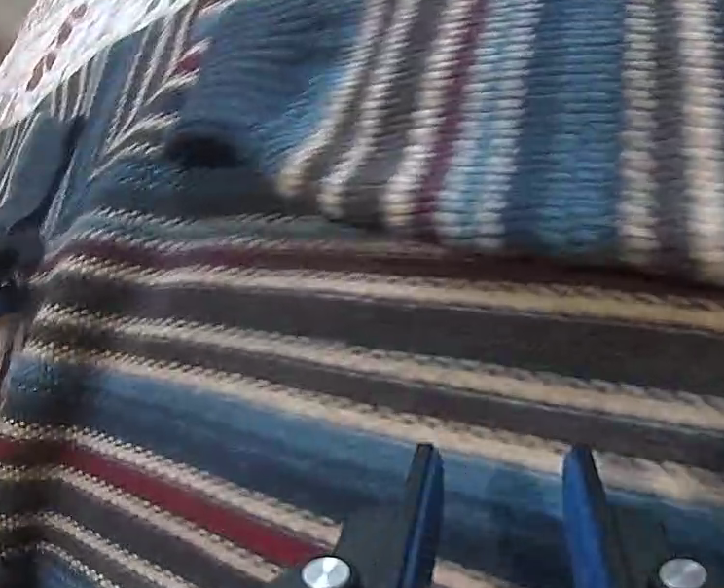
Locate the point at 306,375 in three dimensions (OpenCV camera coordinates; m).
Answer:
(-0.017, 0.024, 0.179)

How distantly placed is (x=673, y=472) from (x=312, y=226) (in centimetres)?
13.2

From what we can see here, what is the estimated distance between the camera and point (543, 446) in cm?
13.1

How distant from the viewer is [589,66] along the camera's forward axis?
0.149 meters

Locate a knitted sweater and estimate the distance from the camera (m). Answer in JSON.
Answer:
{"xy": [594, 362], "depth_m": 0.130}

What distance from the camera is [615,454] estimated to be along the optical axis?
0.121 metres

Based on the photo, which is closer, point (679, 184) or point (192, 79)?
point (679, 184)

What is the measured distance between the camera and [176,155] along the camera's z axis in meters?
0.247

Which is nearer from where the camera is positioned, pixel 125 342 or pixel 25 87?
pixel 125 342

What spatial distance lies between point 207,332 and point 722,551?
0.574 feet

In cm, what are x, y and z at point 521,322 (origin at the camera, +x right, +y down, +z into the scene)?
(3.9, 0.7, 14.4)

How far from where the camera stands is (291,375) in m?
0.183

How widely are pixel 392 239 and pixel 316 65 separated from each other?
85 millimetres

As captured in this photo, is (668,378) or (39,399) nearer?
(668,378)

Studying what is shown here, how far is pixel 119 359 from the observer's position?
23.9cm

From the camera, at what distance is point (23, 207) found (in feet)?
1.060

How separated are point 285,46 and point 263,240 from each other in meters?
0.082

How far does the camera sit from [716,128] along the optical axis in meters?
0.124
